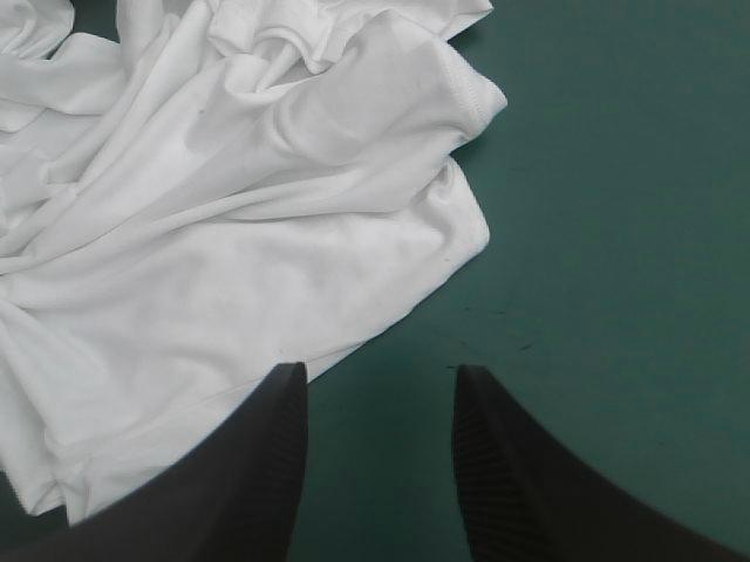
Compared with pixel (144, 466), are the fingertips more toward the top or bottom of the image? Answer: top
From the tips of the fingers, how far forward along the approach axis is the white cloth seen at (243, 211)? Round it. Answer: 22 centimetres
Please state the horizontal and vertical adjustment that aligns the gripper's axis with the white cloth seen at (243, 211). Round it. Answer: left 8 centimetres / down 2 centimetres
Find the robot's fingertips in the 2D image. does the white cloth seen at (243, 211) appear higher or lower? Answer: higher
